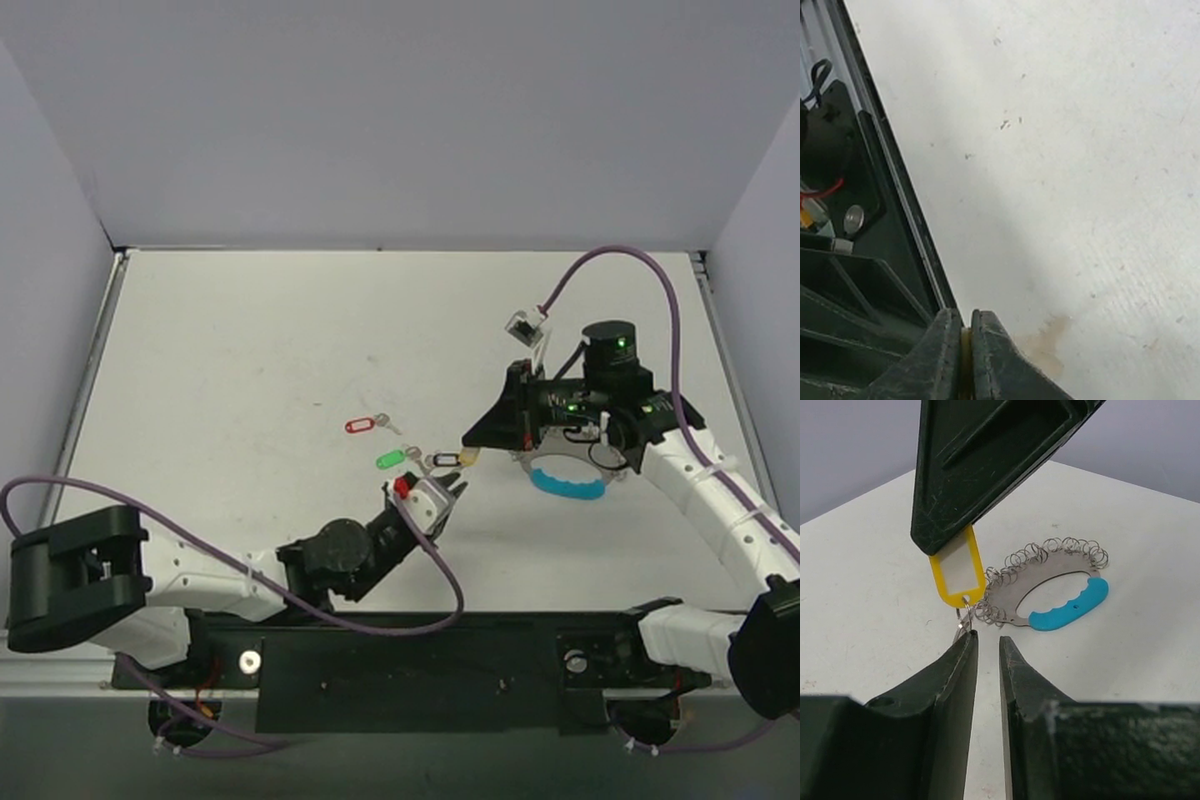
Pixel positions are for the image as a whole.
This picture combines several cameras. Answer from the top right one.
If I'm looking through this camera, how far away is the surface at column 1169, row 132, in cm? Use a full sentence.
Along the camera's viewing axis, the surface at column 1169, row 132 is 37.1 cm out.
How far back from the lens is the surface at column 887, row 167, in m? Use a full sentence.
The surface at column 887, row 167 sits 0.548 m from the camera.
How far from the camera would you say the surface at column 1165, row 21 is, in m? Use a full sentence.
Measured from the camera, the surface at column 1165, row 21 is 0.397 m away.
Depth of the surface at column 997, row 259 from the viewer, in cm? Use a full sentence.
Looking through the camera, the surface at column 997, row 259 is about 43.0 cm away.
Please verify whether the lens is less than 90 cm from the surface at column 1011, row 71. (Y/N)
Y
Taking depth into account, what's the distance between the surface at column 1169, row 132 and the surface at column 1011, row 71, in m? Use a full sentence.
The distance from the surface at column 1169, row 132 to the surface at column 1011, row 71 is 0.160 m.
